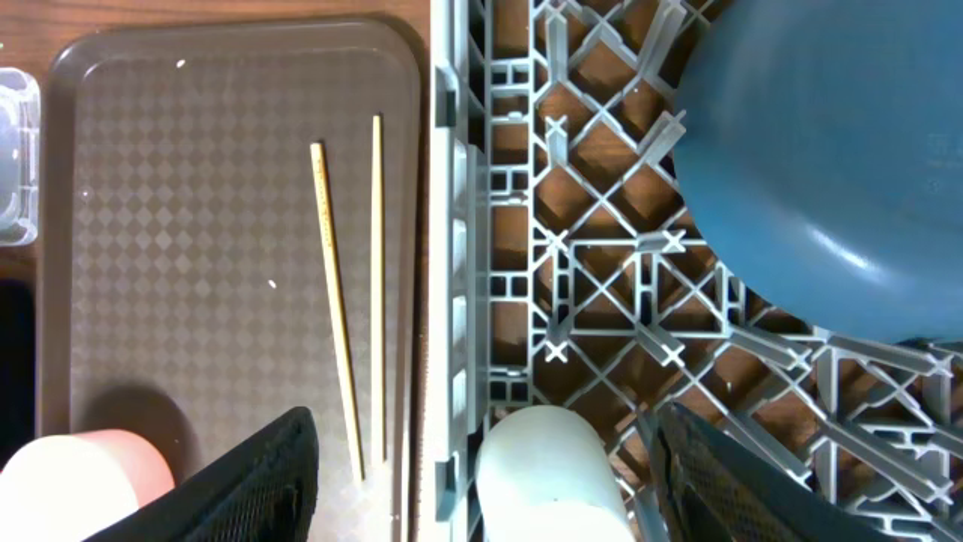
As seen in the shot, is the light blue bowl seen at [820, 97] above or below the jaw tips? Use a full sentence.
The light blue bowl seen at [820, 97] appears above the jaw tips in the shot.
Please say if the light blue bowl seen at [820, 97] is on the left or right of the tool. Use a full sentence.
Relative to my fingers, the light blue bowl seen at [820, 97] is on my right.
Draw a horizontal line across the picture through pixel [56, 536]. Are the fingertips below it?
No.
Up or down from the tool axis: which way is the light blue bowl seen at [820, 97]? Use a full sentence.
To aim directly at the light blue bowl seen at [820, 97], the end effector must shift, in its own frame, up.
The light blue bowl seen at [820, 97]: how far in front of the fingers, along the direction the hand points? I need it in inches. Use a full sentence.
The axial distance from the jaws to the light blue bowl seen at [820, 97] is 5.5 in.
